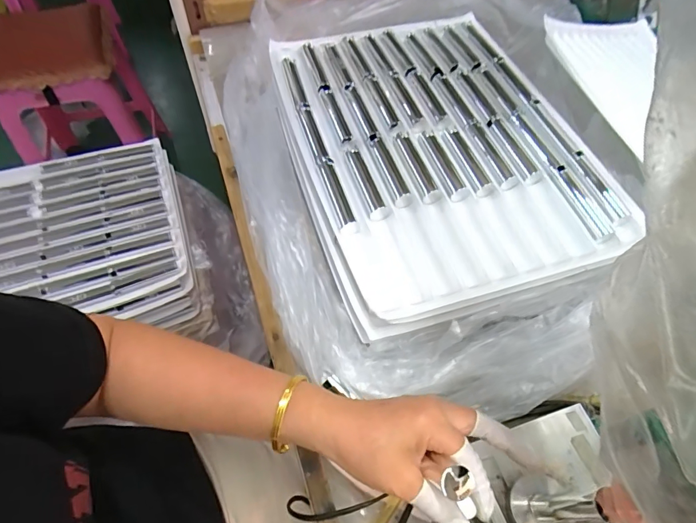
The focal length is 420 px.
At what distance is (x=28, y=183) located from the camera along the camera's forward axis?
678 mm

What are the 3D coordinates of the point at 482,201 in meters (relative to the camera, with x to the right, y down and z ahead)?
(0.144, -0.064, 0.448)

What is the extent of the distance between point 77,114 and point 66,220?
1022 millimetres

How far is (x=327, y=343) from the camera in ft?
1.367

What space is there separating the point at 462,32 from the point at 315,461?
0.598 meters

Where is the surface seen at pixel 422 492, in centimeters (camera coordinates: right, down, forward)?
(4.9, 15.4, 27.7)

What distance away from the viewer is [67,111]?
1397 millimetres

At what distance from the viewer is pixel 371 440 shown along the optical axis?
27.7cm

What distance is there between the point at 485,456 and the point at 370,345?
0.465ft

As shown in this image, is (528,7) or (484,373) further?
(528,7)

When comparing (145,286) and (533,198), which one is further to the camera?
(145,286)

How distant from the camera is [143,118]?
58.73 inches

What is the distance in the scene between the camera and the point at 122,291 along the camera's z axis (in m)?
0.587

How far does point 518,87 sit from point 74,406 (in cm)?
59.0

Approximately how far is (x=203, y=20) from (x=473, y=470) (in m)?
0.805

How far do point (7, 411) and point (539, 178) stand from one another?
49.5cm

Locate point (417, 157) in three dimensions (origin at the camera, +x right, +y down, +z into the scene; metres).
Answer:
(0.081, -0.121, 0.489)

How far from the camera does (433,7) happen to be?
0.613 m

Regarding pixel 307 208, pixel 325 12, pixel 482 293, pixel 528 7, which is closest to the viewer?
pixel 482 293

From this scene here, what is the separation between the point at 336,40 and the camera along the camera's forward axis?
0.592 metres

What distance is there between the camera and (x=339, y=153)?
1.528 ft

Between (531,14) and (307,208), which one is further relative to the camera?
(531,14)

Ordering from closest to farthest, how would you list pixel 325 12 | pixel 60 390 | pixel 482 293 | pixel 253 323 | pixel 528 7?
pixel 60 390 → pixel 482 293 → pixel 528 7 → pixel 325 12 → pixel 253 323
